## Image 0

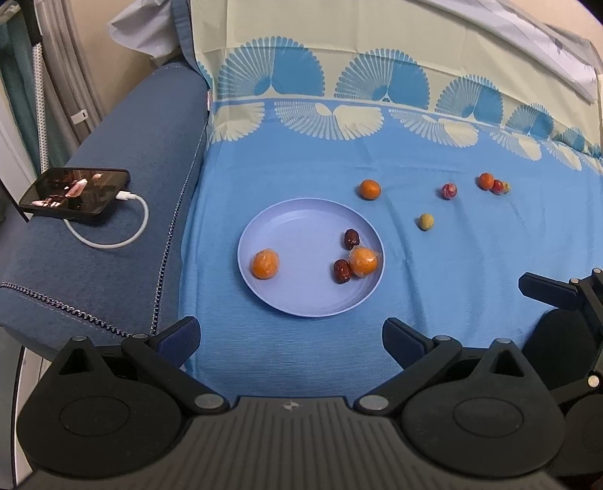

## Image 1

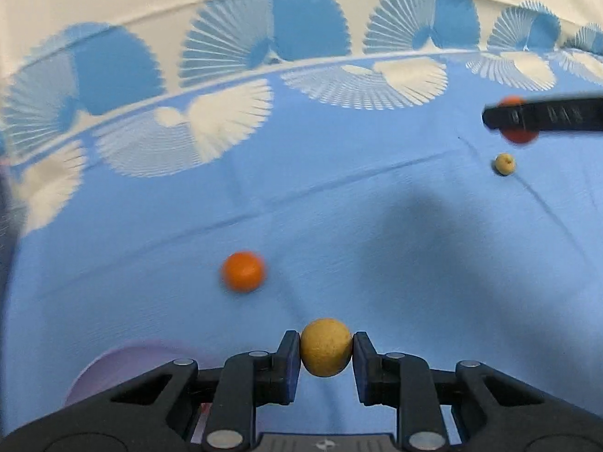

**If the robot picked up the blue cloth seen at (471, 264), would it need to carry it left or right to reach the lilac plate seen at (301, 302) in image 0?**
left

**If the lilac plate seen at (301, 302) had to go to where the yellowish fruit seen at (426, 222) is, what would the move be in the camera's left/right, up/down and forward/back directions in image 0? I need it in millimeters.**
right by 208 millimeters, then up by 114 millimeters, then forward by 68 millimeters

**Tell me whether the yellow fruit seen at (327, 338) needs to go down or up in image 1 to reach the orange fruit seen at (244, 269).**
up

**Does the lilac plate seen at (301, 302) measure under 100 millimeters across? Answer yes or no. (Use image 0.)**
no

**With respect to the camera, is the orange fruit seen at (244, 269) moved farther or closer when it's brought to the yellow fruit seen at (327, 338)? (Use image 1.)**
closer

